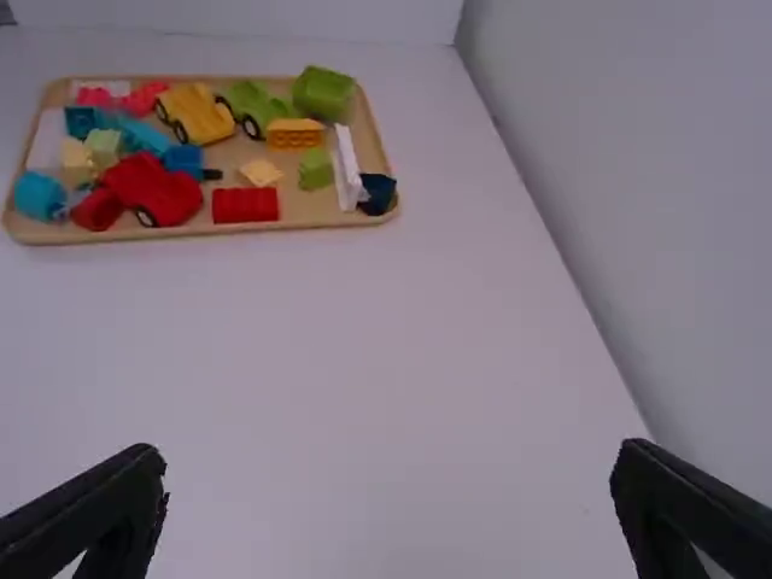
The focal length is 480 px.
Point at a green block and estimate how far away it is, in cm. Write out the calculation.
Location: (317, 174)
Opposite edges: (316, 147), (316, 188)
Apparent span = 188 - 147 = 41 px
Actual span: about 4.4 cm
Distance = focal length * actual span / apparent span = 480 * 4.4 / 41 = 51.5 cm
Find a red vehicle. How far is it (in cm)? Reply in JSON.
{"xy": [162, 198], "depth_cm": 44.6}
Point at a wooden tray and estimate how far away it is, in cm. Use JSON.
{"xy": [306, 210], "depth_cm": 50.1}
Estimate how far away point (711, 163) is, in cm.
36.6
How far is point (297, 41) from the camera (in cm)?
71.2
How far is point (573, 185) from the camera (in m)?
0.532
